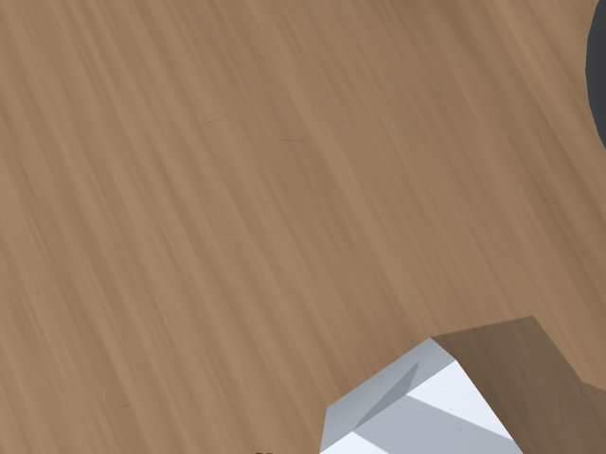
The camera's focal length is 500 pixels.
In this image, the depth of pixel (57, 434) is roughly 0.223 meters.
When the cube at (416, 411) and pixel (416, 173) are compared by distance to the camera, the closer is the cube at (416, 411).
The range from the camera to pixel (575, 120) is 0.213 meters.
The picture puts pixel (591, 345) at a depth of 0.205 meters.
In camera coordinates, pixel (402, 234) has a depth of 0.216 meters.
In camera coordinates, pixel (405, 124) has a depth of 0.220 meters.
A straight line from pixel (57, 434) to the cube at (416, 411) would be 0.161 meters long.
